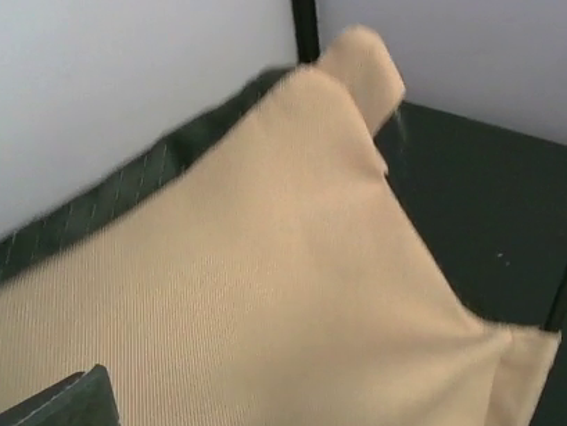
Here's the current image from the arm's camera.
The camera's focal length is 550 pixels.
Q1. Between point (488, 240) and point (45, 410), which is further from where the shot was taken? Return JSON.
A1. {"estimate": "point (488, 240)"}

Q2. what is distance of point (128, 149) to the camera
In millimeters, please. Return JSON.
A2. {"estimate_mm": 685}

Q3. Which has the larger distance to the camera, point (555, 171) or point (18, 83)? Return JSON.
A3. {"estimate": "point (555, 171)"}

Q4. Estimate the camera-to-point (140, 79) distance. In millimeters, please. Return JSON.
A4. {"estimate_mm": 663}

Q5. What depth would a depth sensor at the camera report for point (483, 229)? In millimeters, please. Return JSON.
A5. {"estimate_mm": 605}

